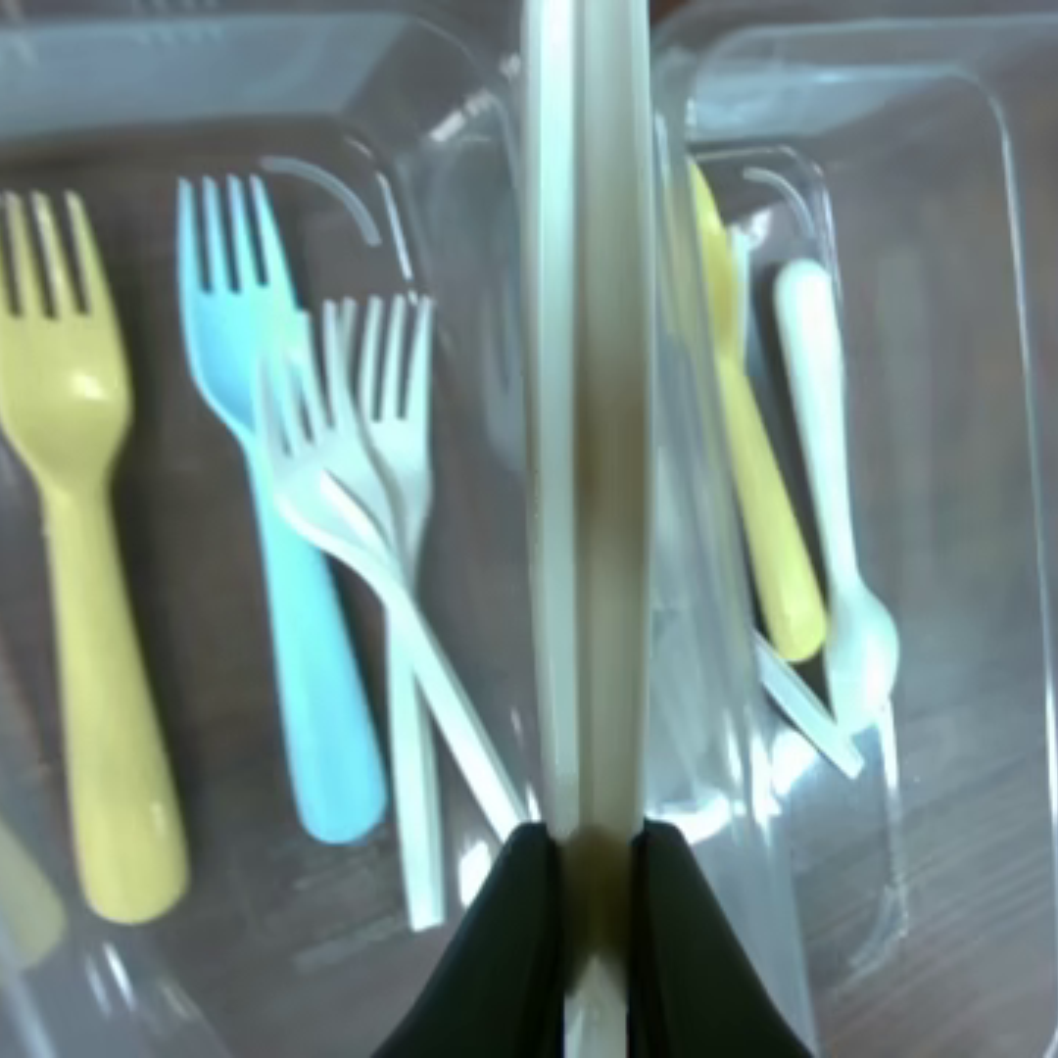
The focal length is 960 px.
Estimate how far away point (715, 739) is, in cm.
29.4
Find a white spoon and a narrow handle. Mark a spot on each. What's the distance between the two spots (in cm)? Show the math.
White spoon: pixel (859, 645), depth ≈ 32.3 cm
Narrow handle: pixel (121, 797), depth ≈ 21.4 cm
Difference across the image ≈ 19.6 cm
Depth difference = 32.3 - 21.4 = 10.9 cm
Total distance = sqrt(difference across the image^2 + depth difference^2) = sqrt(19.6^2 + 10.9^2) = 22.4 cm
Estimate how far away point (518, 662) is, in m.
0.26
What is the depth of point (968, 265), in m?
0.33
